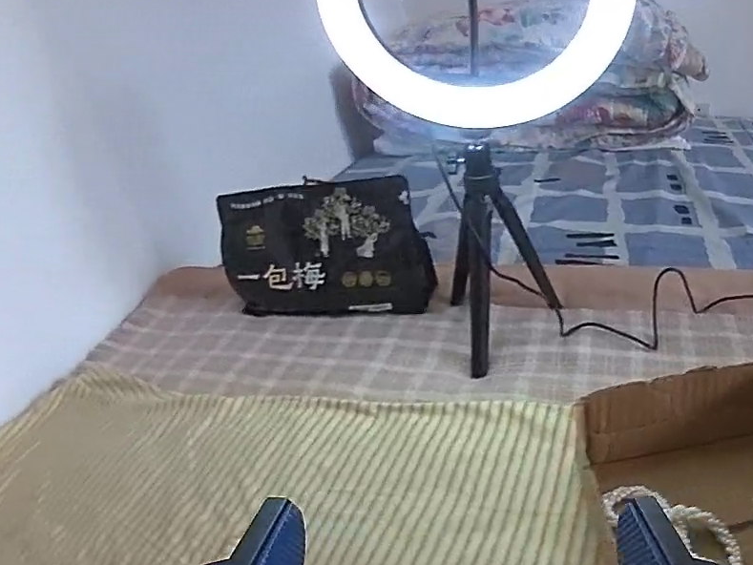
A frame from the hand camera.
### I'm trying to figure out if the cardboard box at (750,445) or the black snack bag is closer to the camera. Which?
The cardboard box

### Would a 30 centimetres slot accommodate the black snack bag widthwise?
Yep

